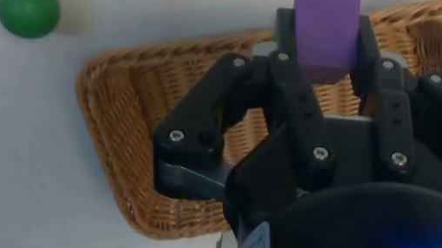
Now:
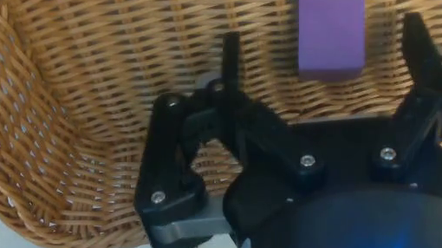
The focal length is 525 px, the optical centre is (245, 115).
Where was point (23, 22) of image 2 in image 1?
[146, 105]
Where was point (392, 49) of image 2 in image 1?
hidden
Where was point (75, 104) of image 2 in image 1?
hidden
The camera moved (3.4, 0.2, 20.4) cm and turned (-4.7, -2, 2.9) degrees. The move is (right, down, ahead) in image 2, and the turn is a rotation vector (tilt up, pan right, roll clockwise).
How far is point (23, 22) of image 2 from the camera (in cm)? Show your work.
Match in image 1: (146, 105)
Lens distortion: small
Without the rotation = (146, 105) rotated by (4.7, 2, -2.9) degrees = (163, 67)
Disparity in x = 163 − 23 = 140 px
Pixels from centre = 163 − 245 = -82 px
Depth = (focal length × move right − pixels from centre × move ahead) ÷ disparity = (525 × 3.4 − (-82) × 20.4) ÷ 140 = (1785 − (-1672.8)) ÷ 140 = 3457.8 ÷ 140 = 24.7 cm
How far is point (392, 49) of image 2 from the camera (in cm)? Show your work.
Match in image 1: hidden, so can't triangulate
Depth by eye ≈ 27.1 cm
